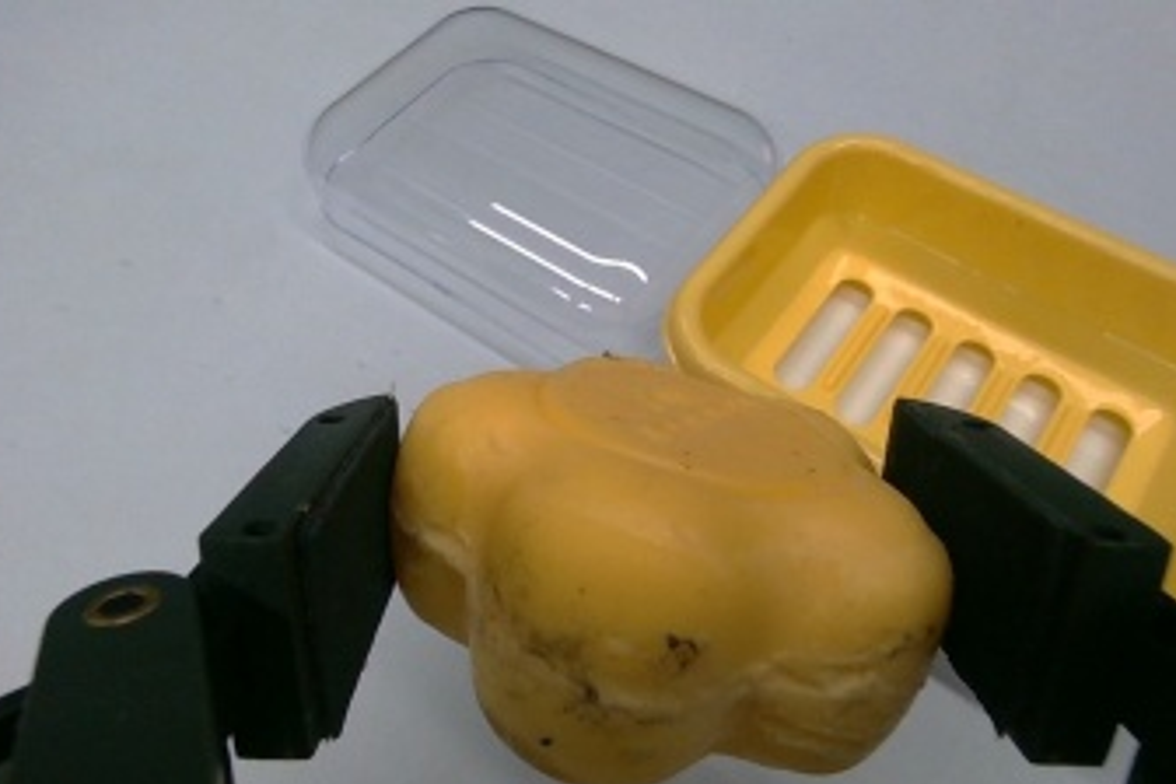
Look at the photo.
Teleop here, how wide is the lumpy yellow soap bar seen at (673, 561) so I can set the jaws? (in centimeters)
6 centimeters
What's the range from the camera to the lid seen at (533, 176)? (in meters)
0.25 meters
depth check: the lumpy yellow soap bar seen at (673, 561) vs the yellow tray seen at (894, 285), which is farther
the yellow tray
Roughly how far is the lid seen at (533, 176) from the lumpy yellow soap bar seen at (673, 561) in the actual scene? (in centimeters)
20 centimeters
